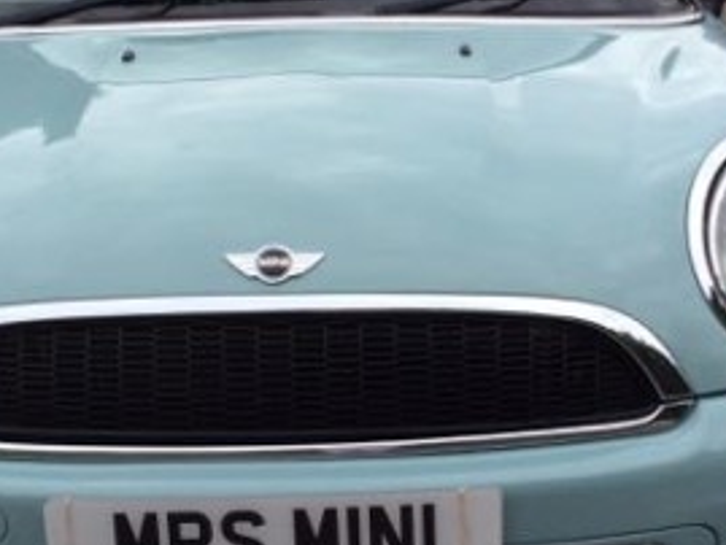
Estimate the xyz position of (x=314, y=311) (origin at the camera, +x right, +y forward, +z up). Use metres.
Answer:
(-0.06, 2.22, -0.05)

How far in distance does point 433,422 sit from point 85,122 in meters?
0.81

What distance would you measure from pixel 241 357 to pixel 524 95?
764mm

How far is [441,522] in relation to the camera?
7.13 ft

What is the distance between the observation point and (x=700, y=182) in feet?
8.05

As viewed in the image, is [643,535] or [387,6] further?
[387,6]

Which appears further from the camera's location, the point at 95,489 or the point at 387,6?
the point at 387,6

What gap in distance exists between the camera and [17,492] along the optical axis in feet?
7.15

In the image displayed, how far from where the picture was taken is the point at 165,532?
2.17 metres

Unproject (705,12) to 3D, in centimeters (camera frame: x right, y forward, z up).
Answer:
(71, 349, 54)

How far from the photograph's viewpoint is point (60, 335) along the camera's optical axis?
2.24 meters

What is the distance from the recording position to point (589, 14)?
325 centimetres

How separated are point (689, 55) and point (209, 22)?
2.98ft

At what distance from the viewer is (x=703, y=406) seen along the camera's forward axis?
2264mm

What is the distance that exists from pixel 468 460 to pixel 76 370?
20.9 inches

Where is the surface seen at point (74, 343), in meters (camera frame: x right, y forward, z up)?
(-0.39, 2.24, -0.10)

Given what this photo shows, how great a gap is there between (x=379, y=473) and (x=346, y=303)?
9.0 inches

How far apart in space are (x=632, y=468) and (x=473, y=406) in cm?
22

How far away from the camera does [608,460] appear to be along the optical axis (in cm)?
221

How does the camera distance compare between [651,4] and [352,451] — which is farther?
[651,4]

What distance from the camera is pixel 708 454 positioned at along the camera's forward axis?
224cm
